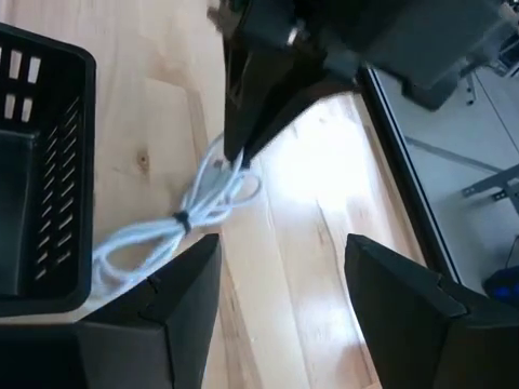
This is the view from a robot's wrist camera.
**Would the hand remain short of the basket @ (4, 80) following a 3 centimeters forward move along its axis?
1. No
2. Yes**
2.

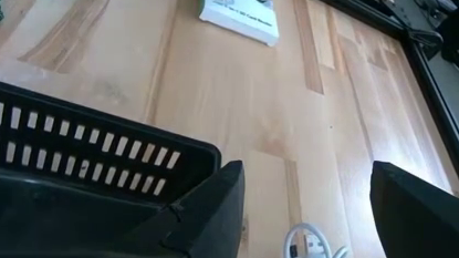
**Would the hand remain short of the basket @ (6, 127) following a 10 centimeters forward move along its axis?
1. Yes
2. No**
2.

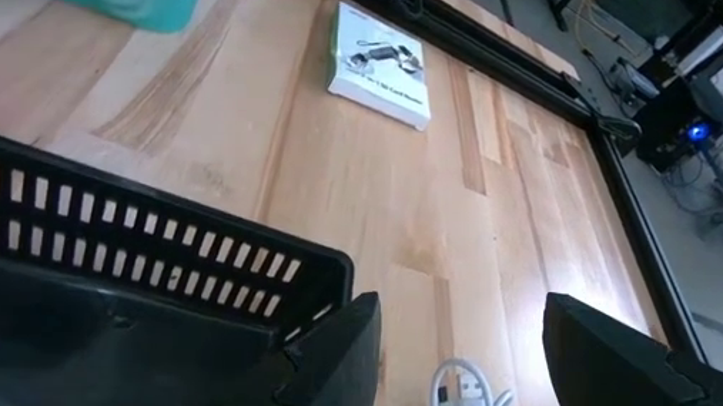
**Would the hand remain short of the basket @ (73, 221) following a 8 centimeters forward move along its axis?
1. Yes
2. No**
2.

